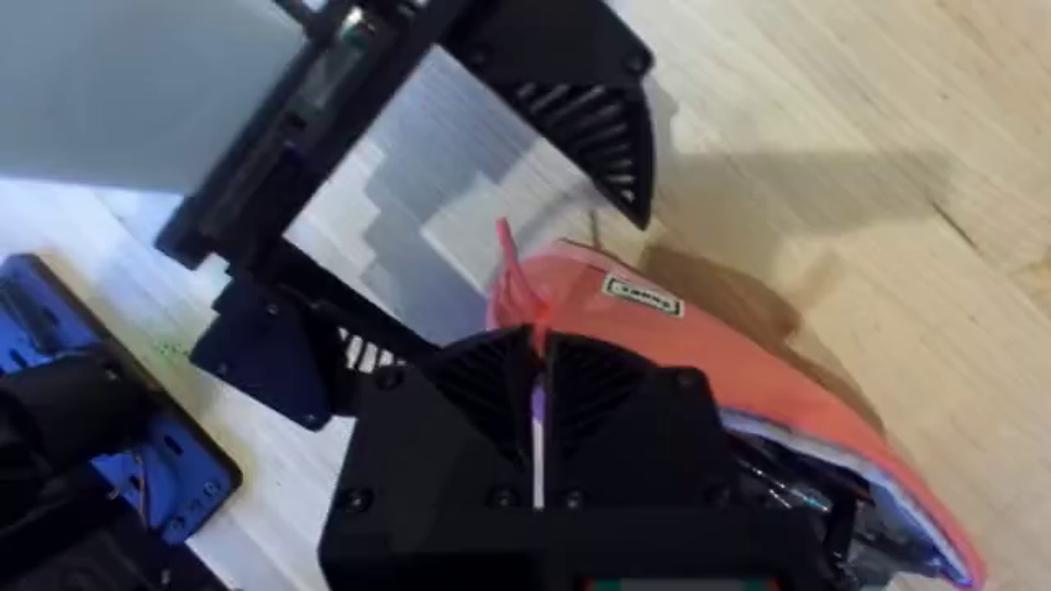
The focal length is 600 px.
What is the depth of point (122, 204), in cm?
35.7
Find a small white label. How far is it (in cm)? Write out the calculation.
Position in the image: (618, 288)
Endpoints: (605, 282), (684, 311)
Size in pixels = sqrt((684 - 605)^2 + (311 - 282)^2) = 84 px
Physical size ≈ 3.2 cm
Depth = focal length * physical size / size in pixels = 600 * 3.2 / 84 = 22.9 cm
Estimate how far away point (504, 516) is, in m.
0.12
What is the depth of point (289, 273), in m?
0.20
